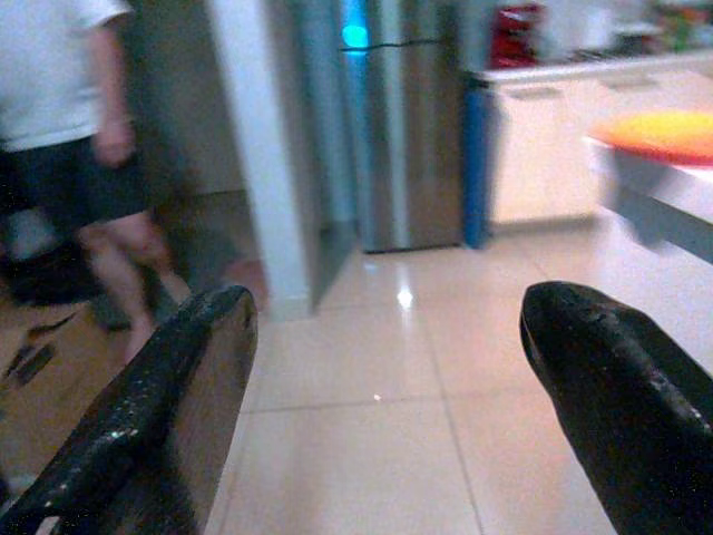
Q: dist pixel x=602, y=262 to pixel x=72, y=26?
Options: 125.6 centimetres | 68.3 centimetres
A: 125.6 centimetres
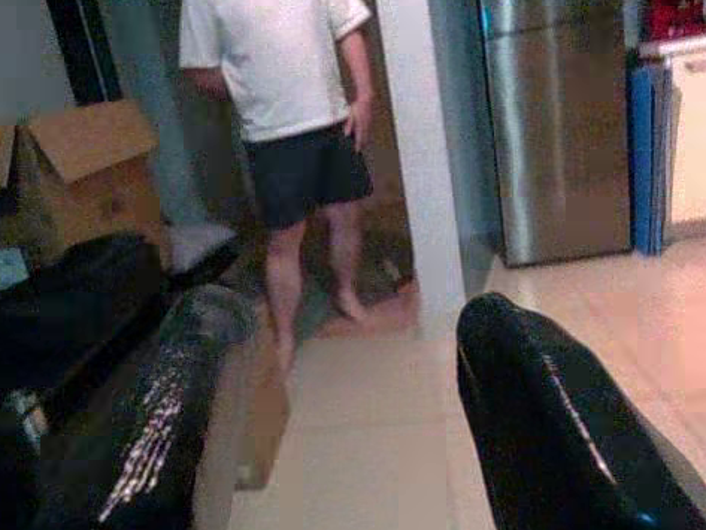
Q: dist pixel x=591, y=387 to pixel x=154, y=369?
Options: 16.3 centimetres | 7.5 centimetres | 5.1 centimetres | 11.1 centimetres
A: 5.1 centimetres
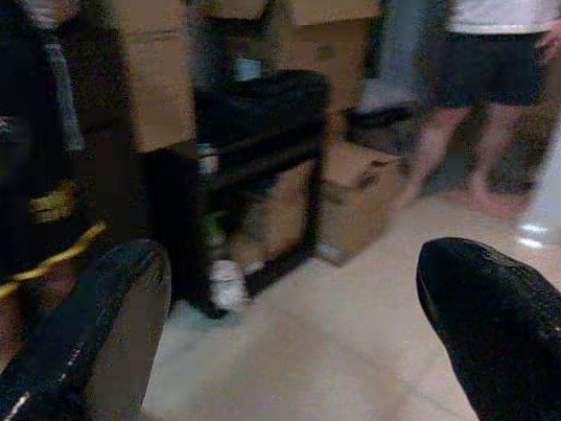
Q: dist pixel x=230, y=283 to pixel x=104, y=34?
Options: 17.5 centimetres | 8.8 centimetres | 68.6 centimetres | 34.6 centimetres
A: 68.6 centimetres
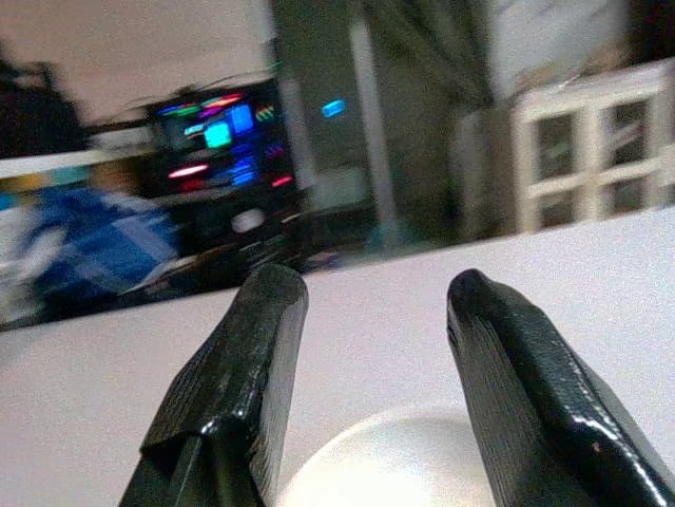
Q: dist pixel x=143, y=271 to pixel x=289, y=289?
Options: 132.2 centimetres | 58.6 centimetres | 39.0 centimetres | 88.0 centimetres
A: 88.0 centimetres
